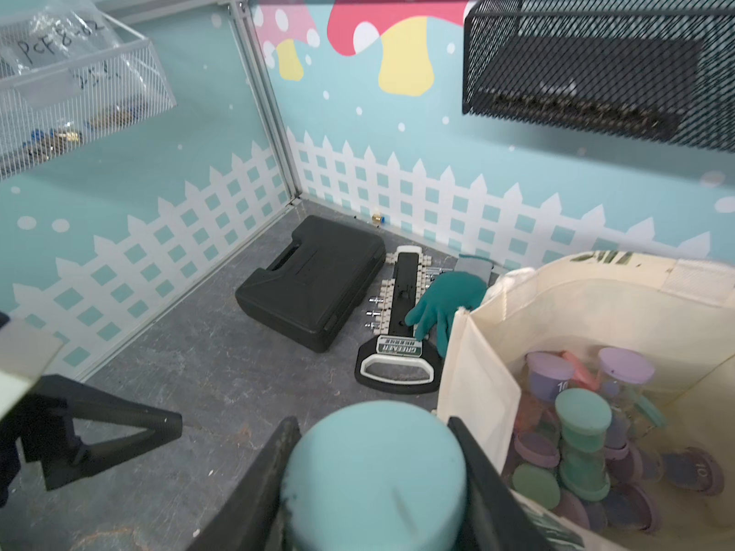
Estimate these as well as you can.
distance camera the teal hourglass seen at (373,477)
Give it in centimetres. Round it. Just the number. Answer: 7
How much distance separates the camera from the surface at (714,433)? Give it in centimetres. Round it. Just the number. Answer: 32
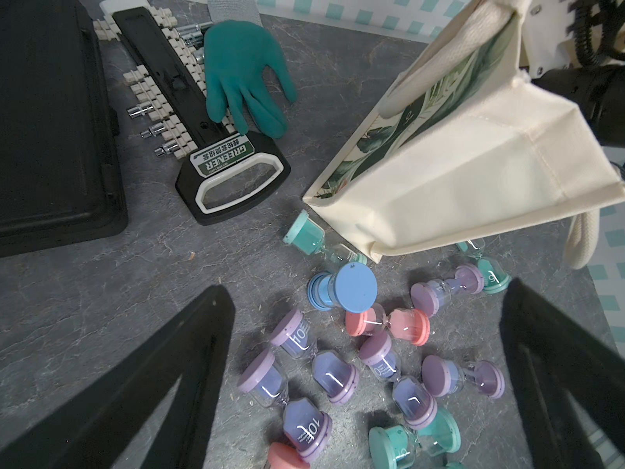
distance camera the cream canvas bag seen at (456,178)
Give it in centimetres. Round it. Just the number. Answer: 20
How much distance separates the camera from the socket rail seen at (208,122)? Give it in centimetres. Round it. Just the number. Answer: 29
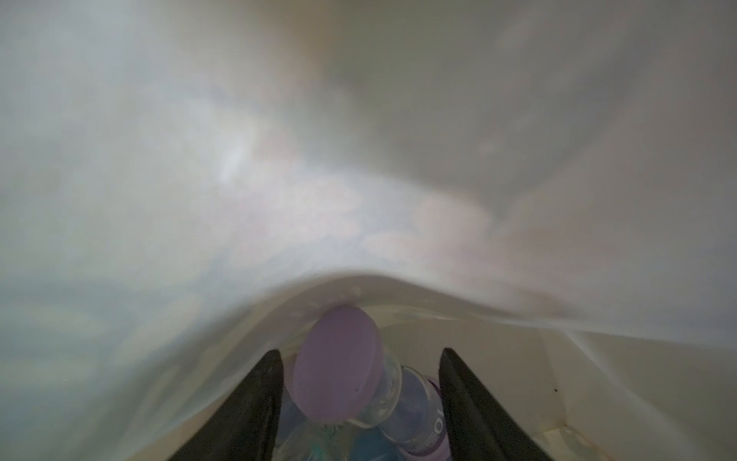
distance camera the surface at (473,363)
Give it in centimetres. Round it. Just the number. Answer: 20
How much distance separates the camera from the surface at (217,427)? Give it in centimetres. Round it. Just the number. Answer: 6
